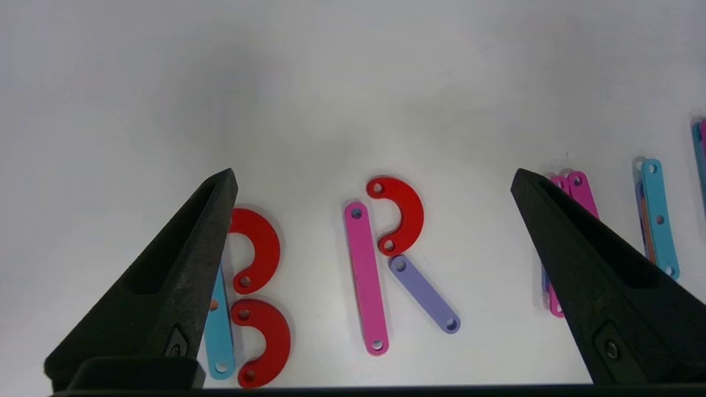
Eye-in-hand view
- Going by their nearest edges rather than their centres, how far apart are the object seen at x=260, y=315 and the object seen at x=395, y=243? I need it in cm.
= 9.8
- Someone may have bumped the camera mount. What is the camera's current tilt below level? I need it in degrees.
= 82
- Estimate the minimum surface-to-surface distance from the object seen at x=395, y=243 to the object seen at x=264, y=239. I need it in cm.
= 8.3
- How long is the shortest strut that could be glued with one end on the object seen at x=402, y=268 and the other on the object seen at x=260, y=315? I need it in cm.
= 9.8
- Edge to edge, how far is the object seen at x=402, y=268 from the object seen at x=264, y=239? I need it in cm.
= 9.4
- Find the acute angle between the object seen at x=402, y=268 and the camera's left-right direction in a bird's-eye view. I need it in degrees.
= 49
